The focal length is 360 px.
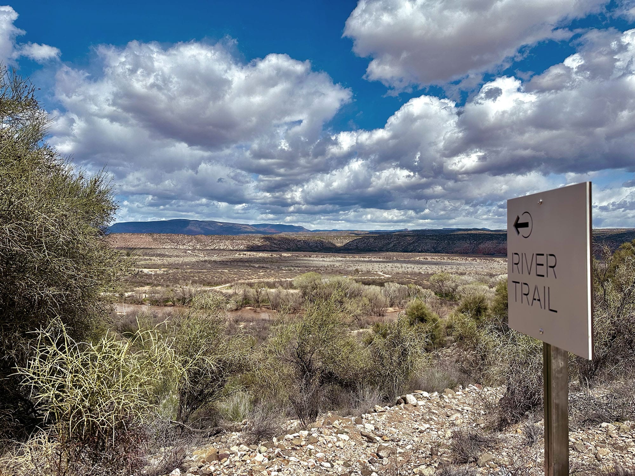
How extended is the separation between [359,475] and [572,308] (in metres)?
3.73

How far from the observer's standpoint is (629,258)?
9766mm

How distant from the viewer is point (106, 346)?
4.07 meters

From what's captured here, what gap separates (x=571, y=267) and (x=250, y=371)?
7.24 meters

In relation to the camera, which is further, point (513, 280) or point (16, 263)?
point (16, 263)

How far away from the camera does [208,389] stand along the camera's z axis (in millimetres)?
7266

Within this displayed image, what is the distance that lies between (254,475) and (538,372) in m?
4.96

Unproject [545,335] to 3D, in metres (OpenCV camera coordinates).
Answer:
(1.61, 0.69, 2.52)

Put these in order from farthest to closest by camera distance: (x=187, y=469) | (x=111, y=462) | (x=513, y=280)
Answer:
(x=187, y=469) > (x=111, y=462) > (x=513, y=280)

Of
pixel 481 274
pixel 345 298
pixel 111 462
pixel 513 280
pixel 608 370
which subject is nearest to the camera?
pixel 513 280

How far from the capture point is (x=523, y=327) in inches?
111

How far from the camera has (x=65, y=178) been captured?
8383 mm

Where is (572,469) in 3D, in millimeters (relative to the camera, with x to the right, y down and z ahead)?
(2826, 2563, 3961)

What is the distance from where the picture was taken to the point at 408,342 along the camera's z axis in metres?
9.54

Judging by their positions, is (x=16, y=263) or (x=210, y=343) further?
(x=210, y=343)

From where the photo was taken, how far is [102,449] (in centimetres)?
382

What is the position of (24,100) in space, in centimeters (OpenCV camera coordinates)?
(-668, -313, 815)

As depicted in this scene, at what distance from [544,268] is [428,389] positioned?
7200mm

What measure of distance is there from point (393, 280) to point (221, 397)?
3458 cm

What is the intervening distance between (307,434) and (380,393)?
329 centimetres

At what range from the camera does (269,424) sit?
6.54 metres

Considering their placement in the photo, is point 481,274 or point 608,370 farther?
point 481,274

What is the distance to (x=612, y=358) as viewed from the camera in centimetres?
752
